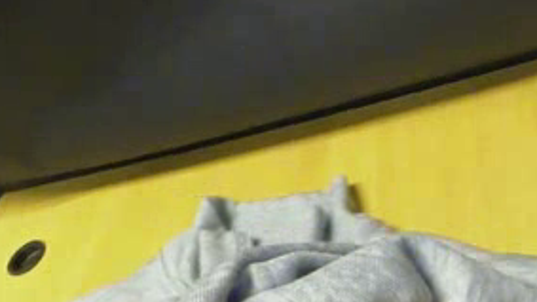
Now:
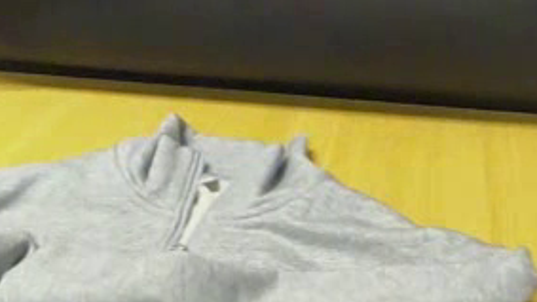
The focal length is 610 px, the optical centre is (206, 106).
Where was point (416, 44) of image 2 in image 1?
[425, 33]
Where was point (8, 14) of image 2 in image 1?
[19, 140]
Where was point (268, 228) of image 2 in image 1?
out of view
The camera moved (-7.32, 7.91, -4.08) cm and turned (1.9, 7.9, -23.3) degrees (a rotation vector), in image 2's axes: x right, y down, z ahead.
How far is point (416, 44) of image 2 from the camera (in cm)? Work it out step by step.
Same point in image 1: (425, 33)
Lens distortion: too large to triangulate
Depth ~ 55.9 cm
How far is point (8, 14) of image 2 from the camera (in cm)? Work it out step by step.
Same point in image 1: (19, 140)
Lens distortion: too large to triangulate
Depth ~ 66.3 cm
